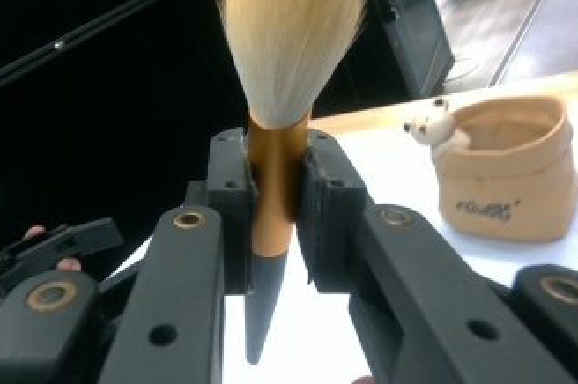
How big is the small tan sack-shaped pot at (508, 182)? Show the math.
Actual size ≈ 9.5 cm
Opposite edges: (507, 99), (507, 238)
Size in the image = 238 − 99 = 139 px
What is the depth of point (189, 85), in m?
1.41
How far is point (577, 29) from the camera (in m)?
1.80
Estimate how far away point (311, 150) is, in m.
0.10
